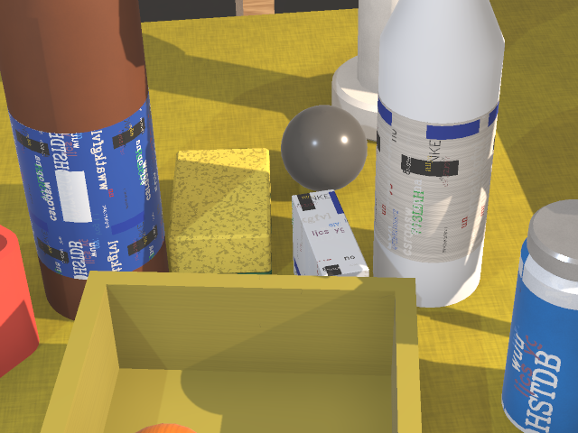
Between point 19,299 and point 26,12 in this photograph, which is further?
point 19,299

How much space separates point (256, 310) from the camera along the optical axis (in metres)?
0.698

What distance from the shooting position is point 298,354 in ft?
2.357

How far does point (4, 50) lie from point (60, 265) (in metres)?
0.157

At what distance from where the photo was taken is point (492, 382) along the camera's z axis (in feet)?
2.371

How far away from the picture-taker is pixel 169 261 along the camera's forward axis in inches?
32.51

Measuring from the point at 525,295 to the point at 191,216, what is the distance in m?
0.266

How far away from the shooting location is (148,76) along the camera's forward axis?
3.396ft

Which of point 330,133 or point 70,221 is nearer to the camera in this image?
point 70,221

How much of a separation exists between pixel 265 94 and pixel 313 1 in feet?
6.884

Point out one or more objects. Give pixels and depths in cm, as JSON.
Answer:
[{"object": "ball", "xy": [323, 148], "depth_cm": 84.4}]

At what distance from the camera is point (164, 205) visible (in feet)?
2.885

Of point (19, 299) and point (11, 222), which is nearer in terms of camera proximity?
point (19, 299)

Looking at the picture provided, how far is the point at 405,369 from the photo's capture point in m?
0.630

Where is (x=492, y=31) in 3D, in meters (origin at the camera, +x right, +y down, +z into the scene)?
(0.121, -0.110, 0.675)

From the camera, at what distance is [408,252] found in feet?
2.478

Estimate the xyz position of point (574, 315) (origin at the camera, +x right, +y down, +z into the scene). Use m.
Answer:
(0.154, 0.053, 0.613)

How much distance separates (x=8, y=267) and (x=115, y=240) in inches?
2.77
